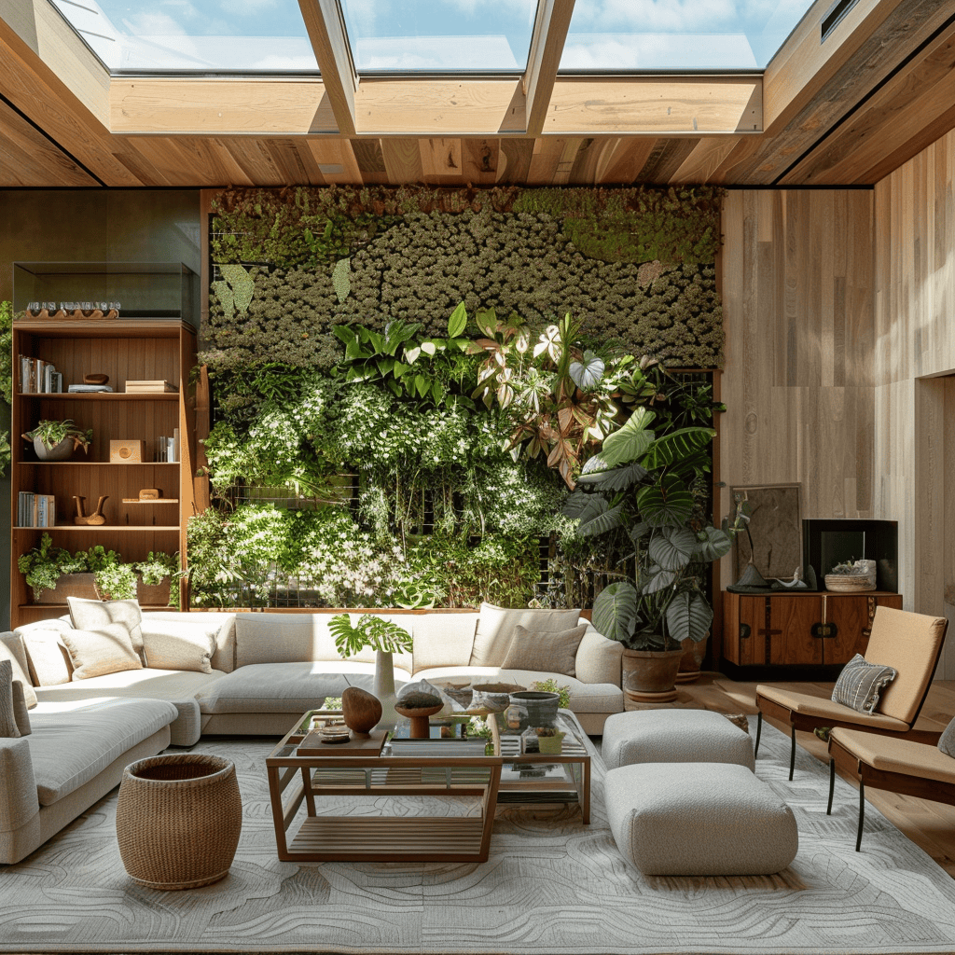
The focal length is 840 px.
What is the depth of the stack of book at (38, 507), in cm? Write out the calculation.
Edge pixels: (18, 509), (55, 509)
Physical span ≈ 28.7 cm
Span in the image = 55 - 18 = 37 px
Depth = focal length × physical span / span in the image = 840 × 28.7 / 37 = 651.6 cm
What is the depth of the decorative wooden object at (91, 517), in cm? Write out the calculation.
Edge pixels: (72, 497), (108, 497)
Physical span ≈ 29.0 cm
Span in the image = 108 - 72 = 36 px
Depth = focal length × physical span / span in the image = 840 × 29.0 / 36 = 676.7 cm
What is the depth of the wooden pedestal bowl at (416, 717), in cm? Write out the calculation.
Edge pixels: (394, 707), (443, 707)
Physical span ≈ 21.0 cm
Span in the image = 443 - 394 = 49 px
Depth = focal length × physical span / span in the image = 840 × 21.0 / 49 = 360.0 cm
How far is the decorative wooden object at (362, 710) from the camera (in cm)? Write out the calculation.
Edge pixels: (360, 688), (360, 733)
Physical span ≈ 19.1 cm
Span in the image = 733 - 688 = 45 px
Depth = focal length × physical span / span in the image = 840 × 19.1 / 45 = 356.5 cm
